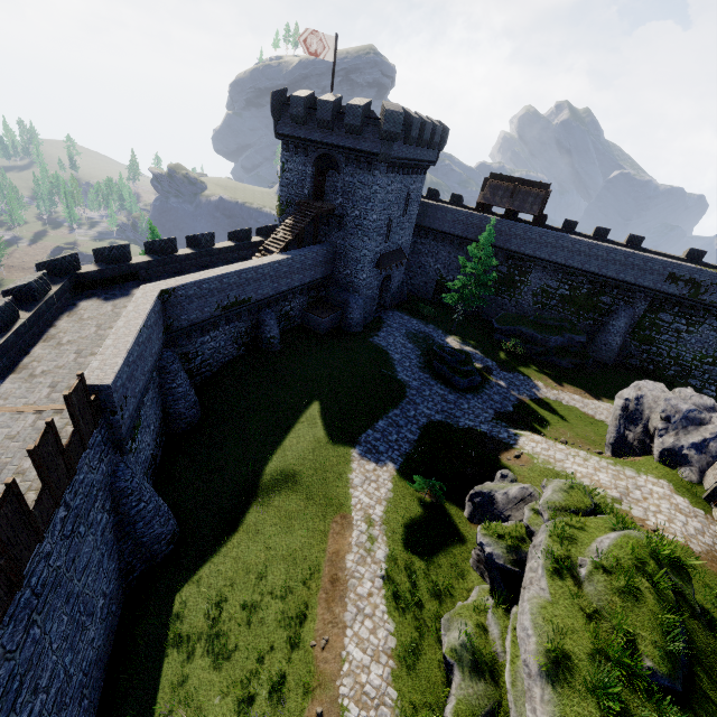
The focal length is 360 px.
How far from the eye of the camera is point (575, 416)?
2670cm

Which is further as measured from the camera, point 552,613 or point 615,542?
point 615,542

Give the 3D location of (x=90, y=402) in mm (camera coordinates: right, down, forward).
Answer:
(-8496, 1401, 11352)

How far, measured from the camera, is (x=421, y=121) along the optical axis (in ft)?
92.4

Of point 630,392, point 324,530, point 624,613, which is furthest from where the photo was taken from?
point 630,392

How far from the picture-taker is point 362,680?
11.6m

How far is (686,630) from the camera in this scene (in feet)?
31.8

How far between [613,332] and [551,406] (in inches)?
535

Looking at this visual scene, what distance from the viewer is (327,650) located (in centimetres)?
1248

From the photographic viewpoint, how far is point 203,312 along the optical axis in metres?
21.5

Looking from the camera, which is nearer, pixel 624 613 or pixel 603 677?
pixel 603 677

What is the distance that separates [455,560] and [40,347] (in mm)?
19411

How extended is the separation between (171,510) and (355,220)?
78.9ft

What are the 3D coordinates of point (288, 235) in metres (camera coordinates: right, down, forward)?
(-5.63, -9.86, 28.83)

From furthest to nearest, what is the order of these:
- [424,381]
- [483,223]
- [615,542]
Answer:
[483,223] > [424,381] > [615,542]

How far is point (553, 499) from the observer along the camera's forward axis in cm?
1421

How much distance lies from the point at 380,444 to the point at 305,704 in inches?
455

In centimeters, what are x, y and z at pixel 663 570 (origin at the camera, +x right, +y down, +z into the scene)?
(869, 604, 1020)

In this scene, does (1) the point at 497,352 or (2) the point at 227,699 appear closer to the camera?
(2) the point at 227,699

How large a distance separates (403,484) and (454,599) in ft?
18.2

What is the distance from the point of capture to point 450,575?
48.0 ft

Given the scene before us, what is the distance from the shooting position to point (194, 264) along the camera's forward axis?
24406 millimetres

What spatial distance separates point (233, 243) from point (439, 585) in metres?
25.1
